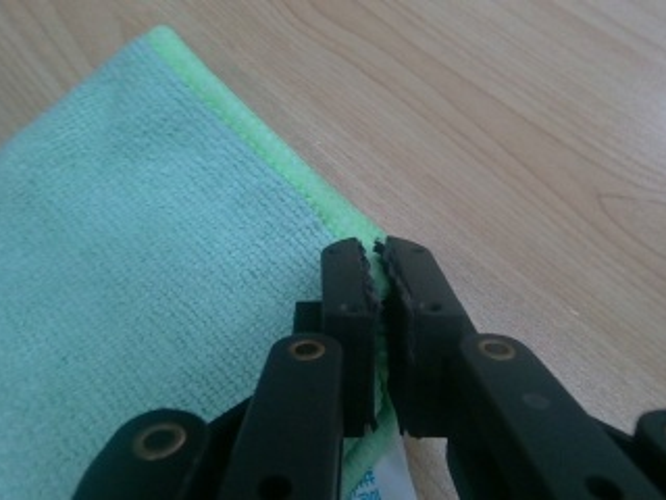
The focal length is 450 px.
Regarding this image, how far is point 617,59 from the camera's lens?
0.141 meters

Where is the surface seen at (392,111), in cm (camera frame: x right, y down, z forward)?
(1.8, -4.2, 13.6)

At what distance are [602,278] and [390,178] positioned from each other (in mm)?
62

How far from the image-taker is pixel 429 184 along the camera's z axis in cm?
12.8

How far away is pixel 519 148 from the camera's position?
0.131m

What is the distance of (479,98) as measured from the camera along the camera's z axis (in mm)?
137

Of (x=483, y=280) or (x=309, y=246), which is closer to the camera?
(x=309, y=246)

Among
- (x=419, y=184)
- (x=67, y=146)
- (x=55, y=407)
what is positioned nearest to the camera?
(x=55, y=407)

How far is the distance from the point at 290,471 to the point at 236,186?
67 millimetres

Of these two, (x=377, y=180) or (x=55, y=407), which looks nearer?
(x=55, y=407)

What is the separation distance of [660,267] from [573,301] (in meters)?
0.026

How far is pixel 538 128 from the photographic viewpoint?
0.437ft

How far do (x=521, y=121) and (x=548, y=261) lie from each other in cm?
4.3

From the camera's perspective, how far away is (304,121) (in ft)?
0.442

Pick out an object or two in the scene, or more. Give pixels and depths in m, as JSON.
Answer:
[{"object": "white label", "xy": [381, 473], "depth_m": 0.085}]

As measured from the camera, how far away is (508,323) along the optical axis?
0.114 metres

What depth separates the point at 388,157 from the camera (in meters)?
0.131

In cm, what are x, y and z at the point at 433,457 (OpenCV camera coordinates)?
(2.0, 4.0, 8.7)
